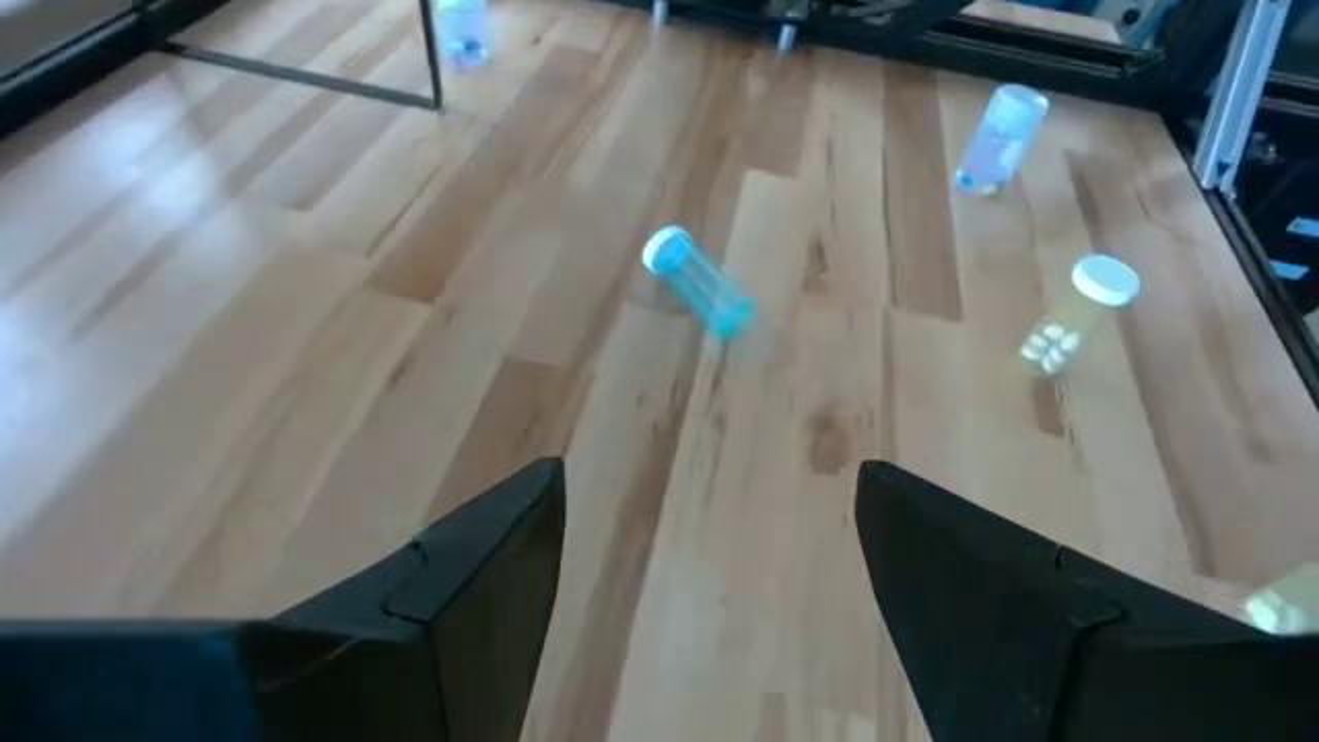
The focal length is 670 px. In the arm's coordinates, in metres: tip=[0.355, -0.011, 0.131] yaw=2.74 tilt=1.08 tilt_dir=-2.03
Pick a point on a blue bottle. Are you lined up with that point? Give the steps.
Blue bottle: pixel (674, 258)
Where the gripper would land, going straight down: (651, 728)
Error right in the image ≈ 0.007 m
Error up in the image ≈ 0.212 m
Image right, in the arm's axes = (cos(yaw), sin(yaw)) = (cos(2.74), sin(2.74)) = (-0.920, 0.391)
Image up, in the arm's axes = (-sin(yaw), cos(yaw)) = (-0.391, -0.920)
Move = error right × image right + error up × image up = 0.007 × (-0.920, 0.391) + 0.212 × (-0.391, -0.920) = (-0.089, -0.192) m
New position = tip + move = (0.355, -0.011) + (-0.089, -0.192) = (0.266, -0.203) m
Length of the move = √((-0.089)² + (-0.192)²) = 0.212 m
Lined up (within 0.02 m)? 0.212 ≥ 0.02, so no
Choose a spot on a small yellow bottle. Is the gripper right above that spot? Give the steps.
Small yellow bottle: pixel (1105, 281)
Where the gripper would land, going straight down: (651, 728)
Error right in the image ≈ 0.195 m
Error up in the image ≈ 0.168 m
Image right, in the arm's axes = (cos(yaw), sin(yaw)) = (cos(2.74), sin(2.74)) = (-0.920, 0.391)
Image up, in the arm's axes = (-sin(yaw), cos(yaw)) = (-0.391, -0.920)
Move = error right × image right + error up × image up = 0.195 × (-0.920, 0.391) + 0.168 × (-0.391, -0.920) = (-0.245, -0.078) m
New position = tip + move = (0.355, -0.011) + (-0.245, -0.078) = (0.110, -0.089) m
Length of the move = √((-0.245)² + (-0.078)²) = 0.257 m
Lined up (within 0.02 m)? 0.257 ≥ 0.02, so no
